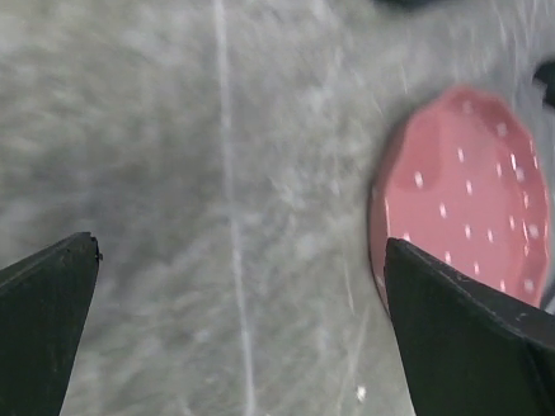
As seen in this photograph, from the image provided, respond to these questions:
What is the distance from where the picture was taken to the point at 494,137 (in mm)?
378

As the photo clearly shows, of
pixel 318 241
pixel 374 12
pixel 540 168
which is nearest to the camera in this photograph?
pixel 318 241

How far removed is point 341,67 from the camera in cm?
29.9

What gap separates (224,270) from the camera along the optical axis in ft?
0.822

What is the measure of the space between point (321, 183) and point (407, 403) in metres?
0.162

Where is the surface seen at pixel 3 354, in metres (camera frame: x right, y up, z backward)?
(-0.053, -0.028, -0.095)

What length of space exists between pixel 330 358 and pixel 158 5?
213 millimetres

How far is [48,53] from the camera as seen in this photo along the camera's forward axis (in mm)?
199

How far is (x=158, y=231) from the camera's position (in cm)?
23.0

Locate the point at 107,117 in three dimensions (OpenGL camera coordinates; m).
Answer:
(-0.075, 0.040, -0.215)

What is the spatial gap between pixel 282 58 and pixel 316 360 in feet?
0.563

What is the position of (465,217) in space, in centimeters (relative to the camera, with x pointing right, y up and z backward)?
(13.4, -0.7, -35.8)

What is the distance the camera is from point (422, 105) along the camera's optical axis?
345 mm

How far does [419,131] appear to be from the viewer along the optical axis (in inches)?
12.71

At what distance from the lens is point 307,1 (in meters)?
0.283

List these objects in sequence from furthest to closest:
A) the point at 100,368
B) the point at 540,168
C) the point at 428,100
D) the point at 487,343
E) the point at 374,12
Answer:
the point at 540,168
the point at 428,100
the point at 374,12
the point at 100,368
the point at 487,343

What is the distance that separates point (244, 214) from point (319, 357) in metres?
0.097

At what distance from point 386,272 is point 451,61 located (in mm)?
270

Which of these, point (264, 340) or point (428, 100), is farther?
point (428, 100)

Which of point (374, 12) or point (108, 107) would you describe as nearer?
point (108, 107)

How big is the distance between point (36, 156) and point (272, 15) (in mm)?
146

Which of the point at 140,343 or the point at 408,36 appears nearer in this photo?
the point at 140,343

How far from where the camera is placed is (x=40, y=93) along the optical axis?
0.198m
